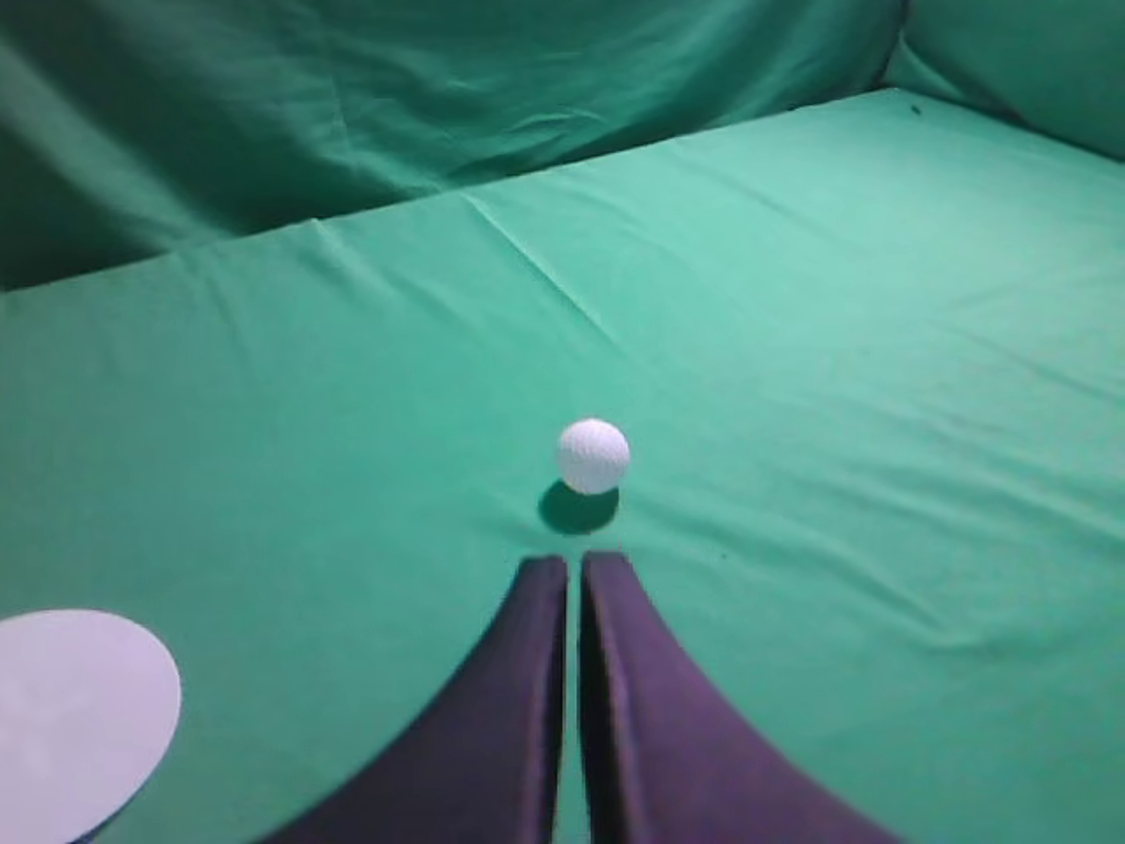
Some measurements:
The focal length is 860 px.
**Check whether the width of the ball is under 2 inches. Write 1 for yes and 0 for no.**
1

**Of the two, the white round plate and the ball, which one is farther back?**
the ball

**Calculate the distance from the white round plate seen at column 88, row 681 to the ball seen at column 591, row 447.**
approximately 9.9 inches

